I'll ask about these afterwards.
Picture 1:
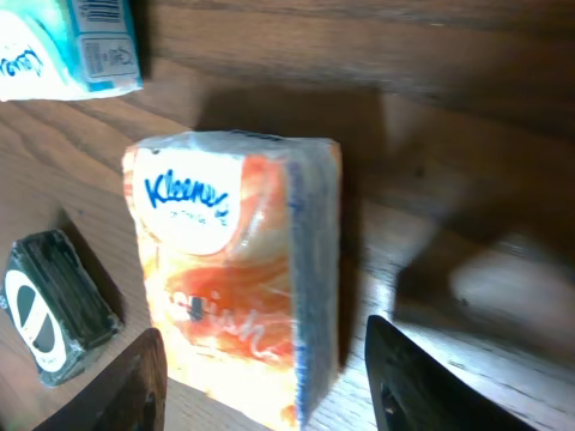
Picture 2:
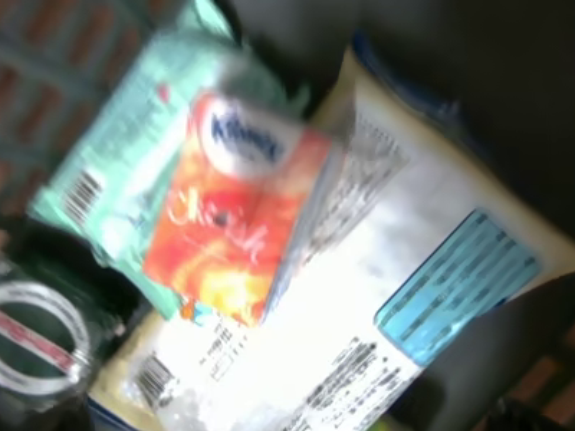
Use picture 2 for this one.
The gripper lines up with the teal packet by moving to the left.
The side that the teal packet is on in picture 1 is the left.
